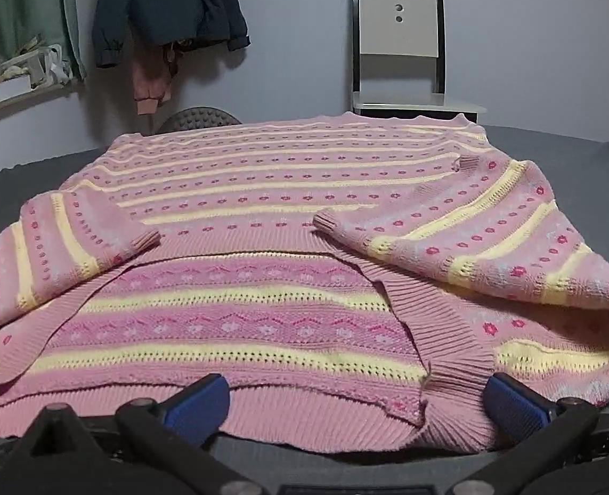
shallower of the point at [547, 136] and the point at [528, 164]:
The point at [528, 164].
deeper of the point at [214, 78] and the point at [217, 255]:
The point at [214, 78].
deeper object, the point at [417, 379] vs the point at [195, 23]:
The point at [195, 23].
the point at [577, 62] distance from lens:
54 inches.
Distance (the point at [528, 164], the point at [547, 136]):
13 inches.
